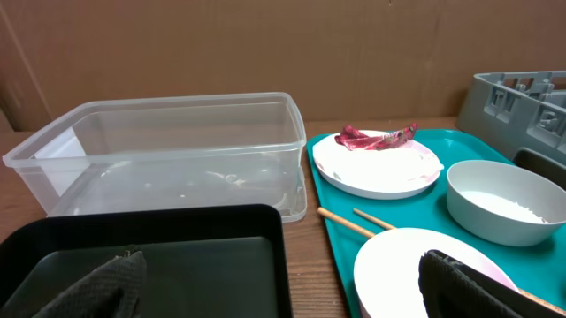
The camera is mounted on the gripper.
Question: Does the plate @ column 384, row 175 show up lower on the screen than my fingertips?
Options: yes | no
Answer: no

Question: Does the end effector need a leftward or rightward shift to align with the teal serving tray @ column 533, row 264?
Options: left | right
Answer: right

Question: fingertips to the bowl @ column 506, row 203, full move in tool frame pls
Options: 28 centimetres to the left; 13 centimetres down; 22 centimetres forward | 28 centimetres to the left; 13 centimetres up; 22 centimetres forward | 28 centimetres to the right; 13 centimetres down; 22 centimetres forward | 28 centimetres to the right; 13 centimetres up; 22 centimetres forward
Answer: 28 centimetres to the right; 13 centimetres down; 22 centimetres forward

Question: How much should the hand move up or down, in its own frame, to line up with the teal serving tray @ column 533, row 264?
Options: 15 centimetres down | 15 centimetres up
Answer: 15 centimetres down

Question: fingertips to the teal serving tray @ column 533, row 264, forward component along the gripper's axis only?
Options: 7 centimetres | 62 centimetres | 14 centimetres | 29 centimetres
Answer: 14 centimetres

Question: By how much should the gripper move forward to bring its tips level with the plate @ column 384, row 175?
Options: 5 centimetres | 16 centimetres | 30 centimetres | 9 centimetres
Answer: 30 centimetres

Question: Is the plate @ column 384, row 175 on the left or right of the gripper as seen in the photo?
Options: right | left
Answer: right

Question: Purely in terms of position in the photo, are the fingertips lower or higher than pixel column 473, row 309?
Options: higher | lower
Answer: higher

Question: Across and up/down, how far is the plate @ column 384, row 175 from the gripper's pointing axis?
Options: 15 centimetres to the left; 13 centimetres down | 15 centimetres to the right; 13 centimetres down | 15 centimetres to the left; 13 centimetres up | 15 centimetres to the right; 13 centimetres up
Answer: 15 centimetres to the right; 13 centimetres down

